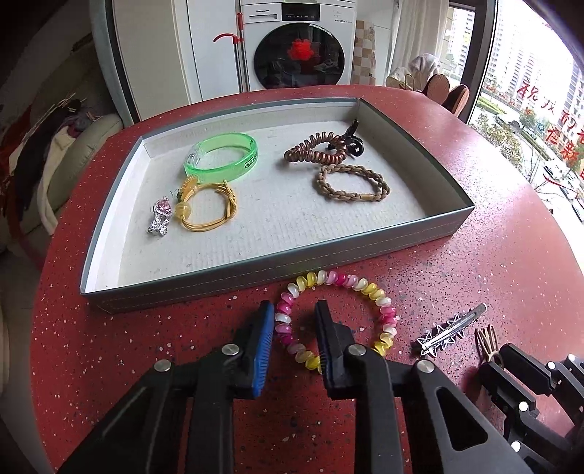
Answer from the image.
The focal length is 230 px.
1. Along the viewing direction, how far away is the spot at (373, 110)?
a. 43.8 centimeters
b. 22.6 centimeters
b
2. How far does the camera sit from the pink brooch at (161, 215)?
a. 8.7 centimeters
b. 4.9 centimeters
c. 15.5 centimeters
c
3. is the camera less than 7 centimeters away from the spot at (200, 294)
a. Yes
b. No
b
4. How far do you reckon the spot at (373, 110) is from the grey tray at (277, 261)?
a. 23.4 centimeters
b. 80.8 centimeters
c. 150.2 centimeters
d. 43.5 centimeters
a
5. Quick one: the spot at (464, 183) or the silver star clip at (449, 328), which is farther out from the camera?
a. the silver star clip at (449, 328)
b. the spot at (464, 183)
b
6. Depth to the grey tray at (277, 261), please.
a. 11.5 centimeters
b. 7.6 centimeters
a
